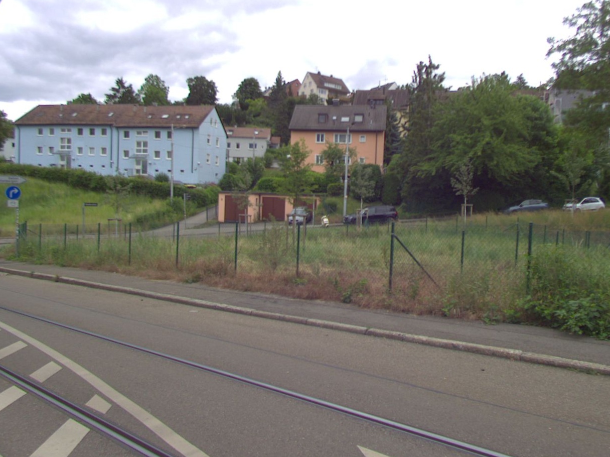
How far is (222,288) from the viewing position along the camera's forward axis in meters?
11.8

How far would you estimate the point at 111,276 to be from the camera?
49.3ft

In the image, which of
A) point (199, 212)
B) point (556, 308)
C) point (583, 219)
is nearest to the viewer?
point (556, 308)

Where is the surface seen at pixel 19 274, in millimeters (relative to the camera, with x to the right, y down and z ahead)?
(-9866, 1550, 17417)

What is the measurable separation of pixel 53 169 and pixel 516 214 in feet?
184

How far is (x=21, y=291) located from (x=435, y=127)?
134 feet

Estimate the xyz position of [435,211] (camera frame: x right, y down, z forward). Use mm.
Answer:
(12088, -1561, 45648)

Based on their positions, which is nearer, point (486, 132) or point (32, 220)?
point (486, 132)

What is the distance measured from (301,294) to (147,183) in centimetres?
5063

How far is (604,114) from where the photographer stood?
97.5ft

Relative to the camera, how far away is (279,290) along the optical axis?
35.8 ft

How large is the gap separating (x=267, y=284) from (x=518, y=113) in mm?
37731

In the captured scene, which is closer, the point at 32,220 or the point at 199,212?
the point at 32,220

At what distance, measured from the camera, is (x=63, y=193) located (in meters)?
57.3

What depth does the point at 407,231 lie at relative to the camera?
3015 centimetres

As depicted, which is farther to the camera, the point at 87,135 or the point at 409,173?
the point at 87,135

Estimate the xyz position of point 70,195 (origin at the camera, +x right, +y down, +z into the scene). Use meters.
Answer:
(-26.28, -3.58, 56.29)

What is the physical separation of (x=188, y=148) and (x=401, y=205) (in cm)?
3441

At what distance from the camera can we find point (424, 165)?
43.4m

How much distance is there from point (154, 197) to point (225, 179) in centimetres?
1358

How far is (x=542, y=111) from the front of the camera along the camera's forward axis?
152 feet

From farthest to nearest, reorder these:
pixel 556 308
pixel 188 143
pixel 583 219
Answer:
pixel 188 143
pixel 583 219
pixel 556 308

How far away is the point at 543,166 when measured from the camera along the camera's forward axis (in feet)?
158
